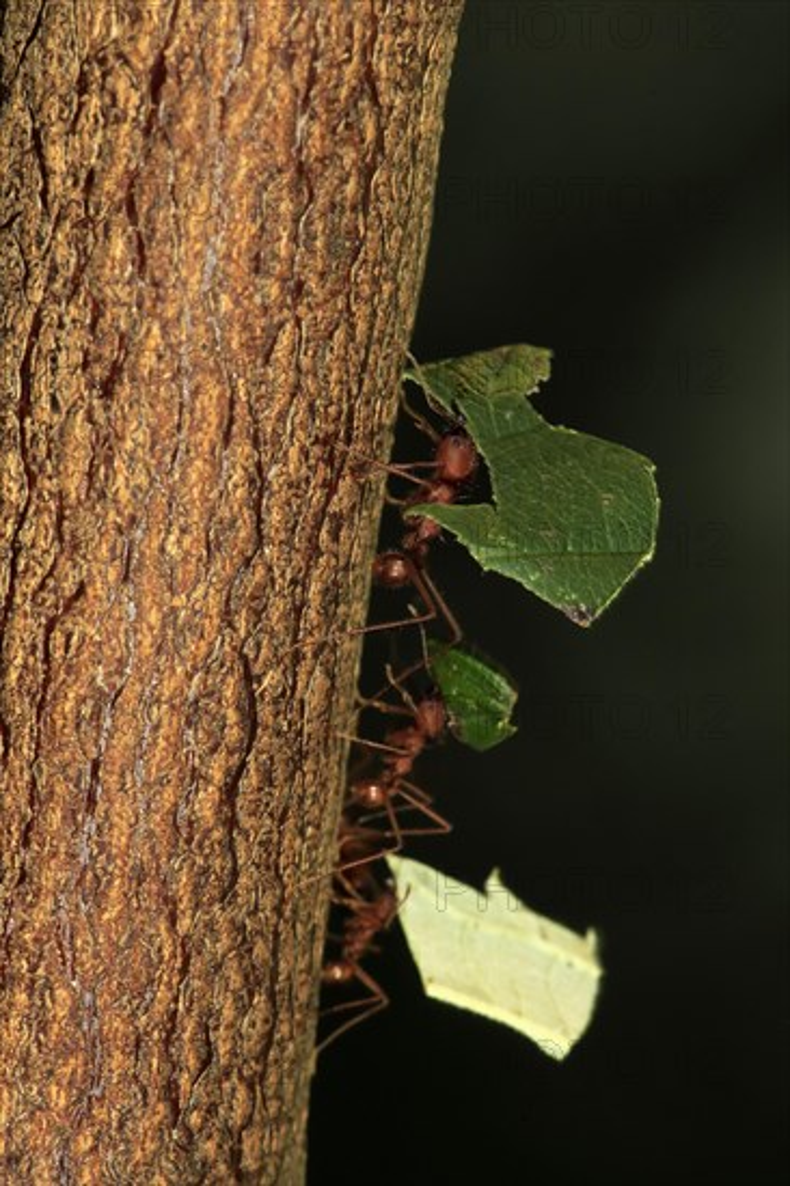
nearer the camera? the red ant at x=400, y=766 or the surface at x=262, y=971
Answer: The surface at x=262, y=971 is closer.
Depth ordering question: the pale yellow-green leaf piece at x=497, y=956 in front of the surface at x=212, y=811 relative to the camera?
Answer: No
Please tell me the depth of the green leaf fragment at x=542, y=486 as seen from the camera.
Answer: About 5.2 inches from the camera.
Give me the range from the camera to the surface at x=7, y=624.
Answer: Around 4.9 inches.
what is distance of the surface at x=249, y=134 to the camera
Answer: Depth: 4.7 inches.
